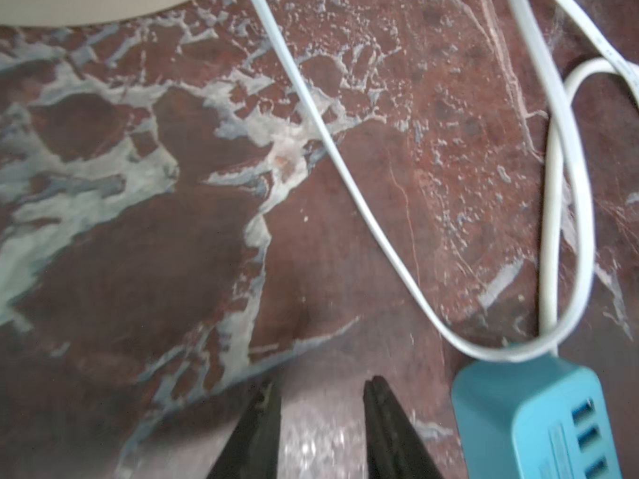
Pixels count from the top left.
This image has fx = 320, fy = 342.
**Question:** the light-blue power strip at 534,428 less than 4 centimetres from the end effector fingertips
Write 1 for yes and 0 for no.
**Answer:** 0

